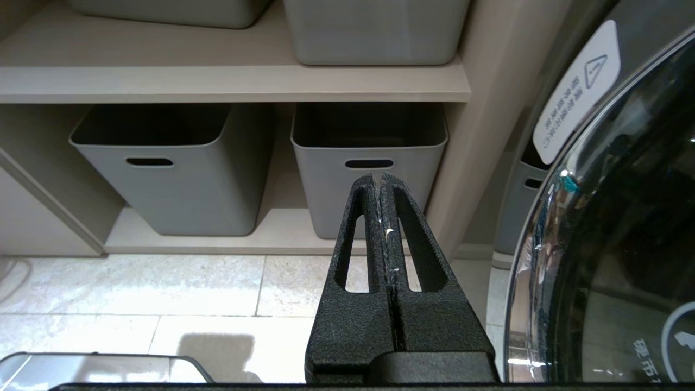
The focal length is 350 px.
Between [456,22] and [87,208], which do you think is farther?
[87,208]

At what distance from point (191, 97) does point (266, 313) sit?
18.34 inches

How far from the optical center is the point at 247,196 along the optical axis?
74.3 centimetres

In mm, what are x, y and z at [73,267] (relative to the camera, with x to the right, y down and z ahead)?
(-639, 165, 813)

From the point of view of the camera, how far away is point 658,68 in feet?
0.56

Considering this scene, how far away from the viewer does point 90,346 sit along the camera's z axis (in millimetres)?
711

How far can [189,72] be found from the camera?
20.09 inches

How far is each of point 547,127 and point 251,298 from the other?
0.68 meters

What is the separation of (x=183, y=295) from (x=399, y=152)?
0.57 m

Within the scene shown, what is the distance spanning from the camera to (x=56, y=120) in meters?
0.66

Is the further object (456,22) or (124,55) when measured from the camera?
(124,55)

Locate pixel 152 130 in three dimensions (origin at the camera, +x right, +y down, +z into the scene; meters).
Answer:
(-0.434, -0.147, 0.781)

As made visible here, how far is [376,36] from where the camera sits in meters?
0.46

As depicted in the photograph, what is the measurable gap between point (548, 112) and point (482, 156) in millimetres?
209

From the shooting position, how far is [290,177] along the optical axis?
0.93 metres

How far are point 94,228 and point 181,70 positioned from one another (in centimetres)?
47.5

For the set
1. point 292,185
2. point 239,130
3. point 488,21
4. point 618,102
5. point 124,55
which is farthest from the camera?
point 292,185

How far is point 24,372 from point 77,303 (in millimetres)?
355

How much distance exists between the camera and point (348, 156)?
0.57 m

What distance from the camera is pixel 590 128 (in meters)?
0.21

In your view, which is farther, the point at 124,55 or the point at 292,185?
the point at 292,185

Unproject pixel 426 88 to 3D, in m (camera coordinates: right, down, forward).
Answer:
(0.106, -0.146, 0.476)

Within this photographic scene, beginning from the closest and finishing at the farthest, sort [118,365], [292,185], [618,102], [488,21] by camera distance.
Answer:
[618,102] < [488,21] < [118,365] < [292,185]
